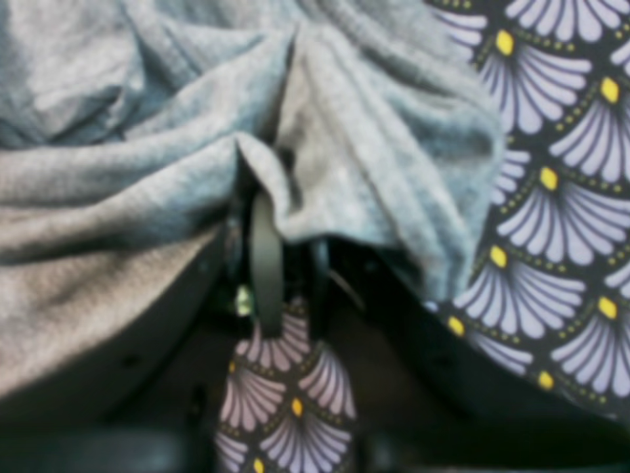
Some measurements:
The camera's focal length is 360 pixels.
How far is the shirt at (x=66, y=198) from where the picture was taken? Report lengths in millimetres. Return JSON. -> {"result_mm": 113}
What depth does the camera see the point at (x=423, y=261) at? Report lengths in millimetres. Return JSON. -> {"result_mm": 92}
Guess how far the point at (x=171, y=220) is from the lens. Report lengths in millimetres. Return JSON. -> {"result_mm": 110}
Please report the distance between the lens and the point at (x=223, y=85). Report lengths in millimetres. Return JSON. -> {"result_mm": 103}
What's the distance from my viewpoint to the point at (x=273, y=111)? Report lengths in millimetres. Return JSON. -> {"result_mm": 104}
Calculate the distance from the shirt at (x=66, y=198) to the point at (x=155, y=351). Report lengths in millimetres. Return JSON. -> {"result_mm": 84}
